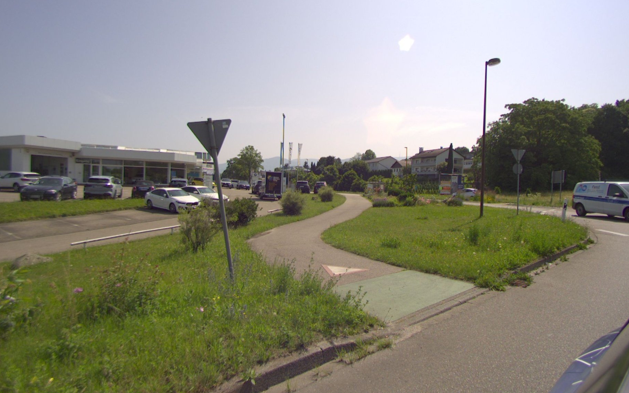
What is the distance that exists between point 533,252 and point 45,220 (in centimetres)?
2125

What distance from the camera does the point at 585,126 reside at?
7947cm

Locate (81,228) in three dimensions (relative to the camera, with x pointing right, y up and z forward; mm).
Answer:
(-10855, -1420, 15866)

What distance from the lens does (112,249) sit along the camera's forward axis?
1109 cm

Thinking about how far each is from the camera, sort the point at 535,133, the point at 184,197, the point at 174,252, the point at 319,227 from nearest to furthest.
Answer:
the point at 174,252 < the point at 319,227 < the point at 184,197 < the point at 535,133

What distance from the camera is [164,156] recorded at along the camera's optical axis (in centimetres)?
4563

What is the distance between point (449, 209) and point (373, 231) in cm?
1140

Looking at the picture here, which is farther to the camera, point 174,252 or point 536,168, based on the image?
point 536,168

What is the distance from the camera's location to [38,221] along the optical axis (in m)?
17.5

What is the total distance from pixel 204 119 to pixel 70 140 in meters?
46.8

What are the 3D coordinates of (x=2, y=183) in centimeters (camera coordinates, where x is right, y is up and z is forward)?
(-2533, 99, 2751)

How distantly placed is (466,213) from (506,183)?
214 ft

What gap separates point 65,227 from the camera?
52.4ft

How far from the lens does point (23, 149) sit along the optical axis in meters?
38.4

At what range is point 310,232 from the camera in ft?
43.5

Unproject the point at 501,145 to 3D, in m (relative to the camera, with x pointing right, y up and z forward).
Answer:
(42.15, 11.16, 77.33)

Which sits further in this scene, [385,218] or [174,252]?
[385,218]

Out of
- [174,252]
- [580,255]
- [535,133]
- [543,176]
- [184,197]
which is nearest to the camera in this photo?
[580,255]

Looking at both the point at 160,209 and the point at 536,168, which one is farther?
the point at 536,168

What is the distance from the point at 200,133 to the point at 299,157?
5356 cm

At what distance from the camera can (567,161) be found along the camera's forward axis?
71.6 metres

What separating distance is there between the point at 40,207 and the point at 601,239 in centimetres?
2531

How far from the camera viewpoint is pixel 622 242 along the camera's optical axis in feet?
31.3
